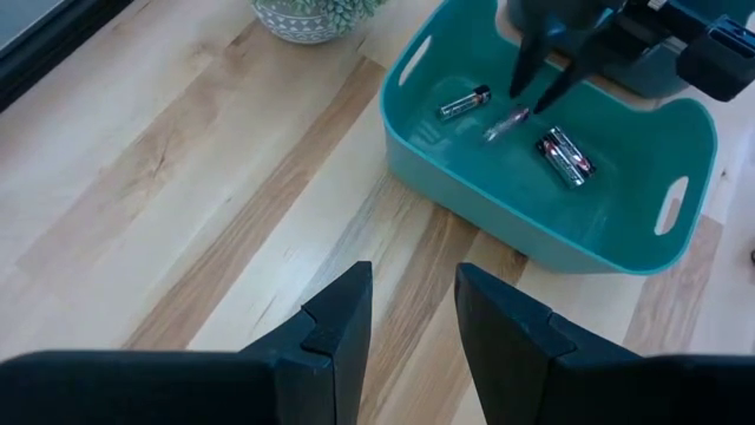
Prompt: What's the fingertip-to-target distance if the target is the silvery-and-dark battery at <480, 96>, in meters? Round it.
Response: about 0.25 m

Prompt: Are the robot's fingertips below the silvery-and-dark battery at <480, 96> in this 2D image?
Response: yes

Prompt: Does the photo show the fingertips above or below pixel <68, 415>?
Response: above

